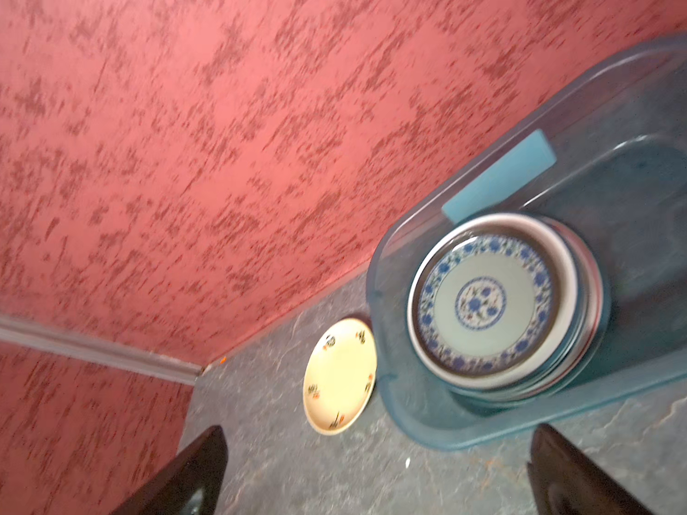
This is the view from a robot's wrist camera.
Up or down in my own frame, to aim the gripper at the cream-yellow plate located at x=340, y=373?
down
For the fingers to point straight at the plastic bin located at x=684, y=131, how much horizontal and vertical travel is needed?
right: 29.0 cm, up: 6.6 cm
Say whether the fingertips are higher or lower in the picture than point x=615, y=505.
higher
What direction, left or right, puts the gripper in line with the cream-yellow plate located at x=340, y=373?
left
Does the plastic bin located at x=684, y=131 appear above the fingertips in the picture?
yes
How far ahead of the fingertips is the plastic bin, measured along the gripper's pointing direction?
~24.2 cm
